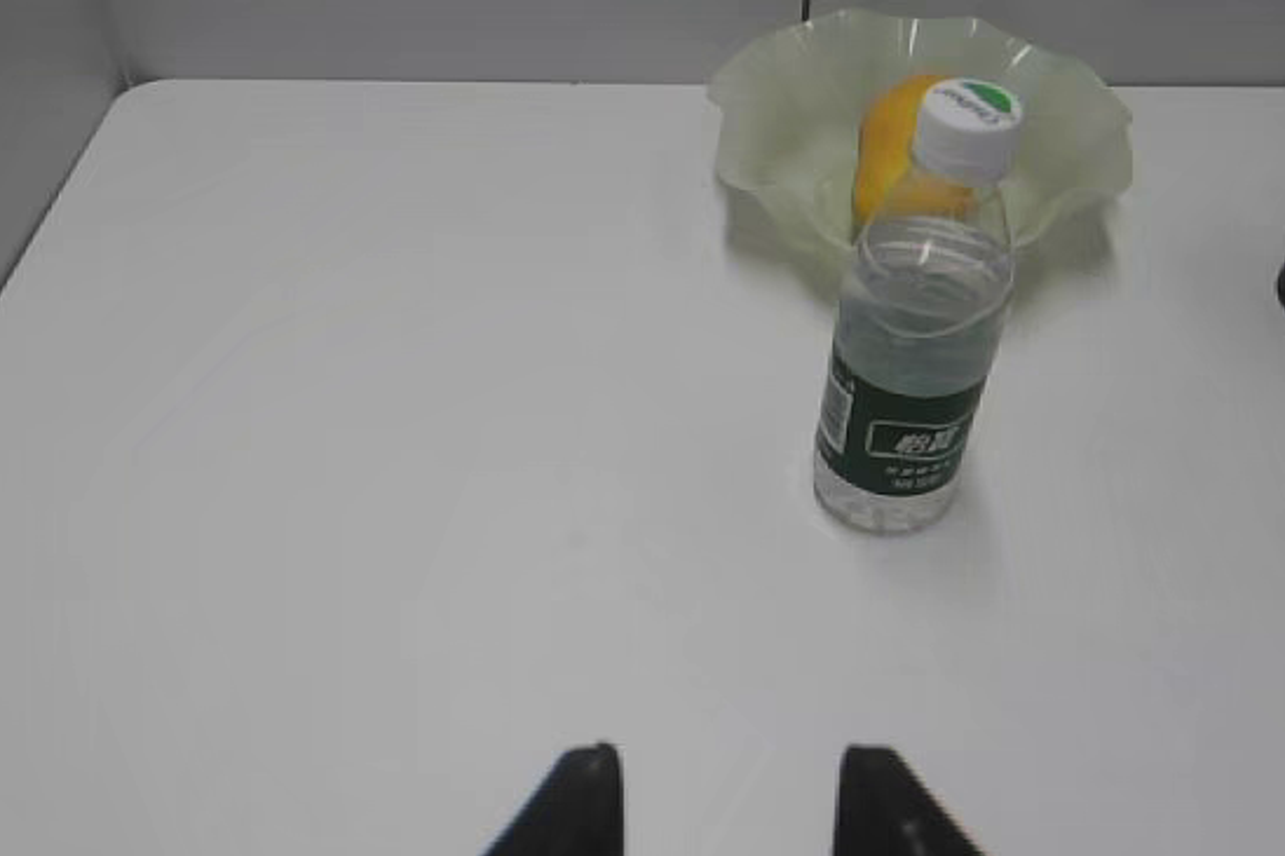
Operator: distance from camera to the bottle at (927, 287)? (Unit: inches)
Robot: ~14.7 in
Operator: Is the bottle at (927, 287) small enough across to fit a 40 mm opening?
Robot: no
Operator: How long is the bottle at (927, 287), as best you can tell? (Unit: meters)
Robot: ~0.166 m
